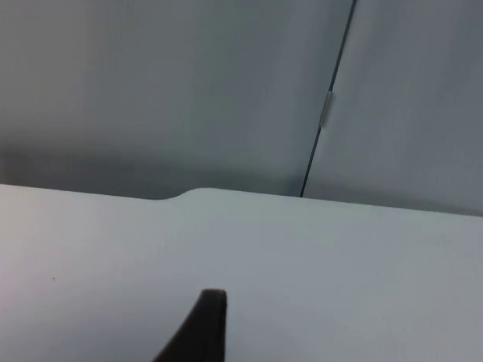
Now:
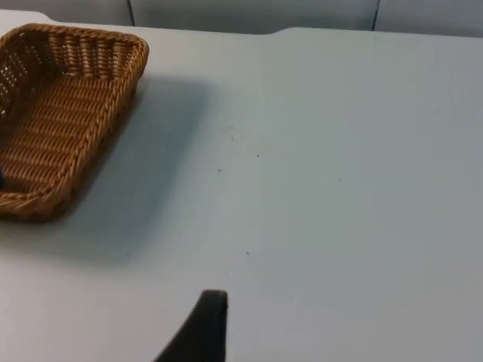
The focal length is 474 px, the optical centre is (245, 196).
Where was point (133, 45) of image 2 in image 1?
out of view
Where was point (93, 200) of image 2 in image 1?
out of view
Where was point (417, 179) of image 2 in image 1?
out of view
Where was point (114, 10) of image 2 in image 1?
out of view
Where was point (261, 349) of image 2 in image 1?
out of view
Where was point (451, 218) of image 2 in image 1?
out of view
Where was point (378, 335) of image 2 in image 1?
out of view
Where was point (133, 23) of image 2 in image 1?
out of view
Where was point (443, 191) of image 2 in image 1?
out of view
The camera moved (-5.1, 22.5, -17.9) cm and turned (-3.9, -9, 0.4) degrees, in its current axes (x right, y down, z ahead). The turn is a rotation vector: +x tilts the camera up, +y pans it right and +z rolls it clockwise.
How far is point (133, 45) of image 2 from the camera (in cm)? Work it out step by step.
In image 1: out of view, so can't triangulate
Depth ≈ 61.0 cm
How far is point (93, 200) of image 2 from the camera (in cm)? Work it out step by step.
In image 1: out of view, so can't triangulate
Depth ≈ 51.0 cm
